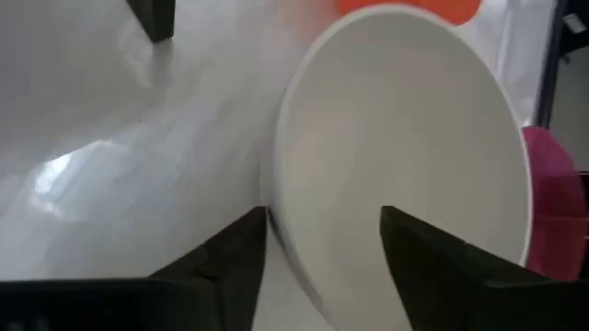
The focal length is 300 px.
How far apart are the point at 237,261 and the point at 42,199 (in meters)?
0.109

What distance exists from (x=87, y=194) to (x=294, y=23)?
0.151 metres

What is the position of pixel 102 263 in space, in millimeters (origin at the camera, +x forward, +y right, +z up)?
(132, -87, -42)

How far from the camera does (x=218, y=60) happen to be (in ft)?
0.542

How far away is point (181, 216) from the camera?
14.9 cm

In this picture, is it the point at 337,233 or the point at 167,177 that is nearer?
the point at 167,177

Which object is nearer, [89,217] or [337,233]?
[89,217]

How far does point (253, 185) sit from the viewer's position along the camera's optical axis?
16.7 cm

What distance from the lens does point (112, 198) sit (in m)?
0.137

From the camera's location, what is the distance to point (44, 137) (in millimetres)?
128

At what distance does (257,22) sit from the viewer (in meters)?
0.178

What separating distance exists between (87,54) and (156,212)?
8.1 centimetres

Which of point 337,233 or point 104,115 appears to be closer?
point 104,115

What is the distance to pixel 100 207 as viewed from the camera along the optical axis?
13.4 cm

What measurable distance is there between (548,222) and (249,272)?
0.273m

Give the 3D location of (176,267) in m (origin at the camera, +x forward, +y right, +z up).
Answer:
(0.063, -0.026, -0.021)

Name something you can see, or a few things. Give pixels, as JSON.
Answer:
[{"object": "white bowl", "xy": [404, 138]}]

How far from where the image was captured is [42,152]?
0.127 metres
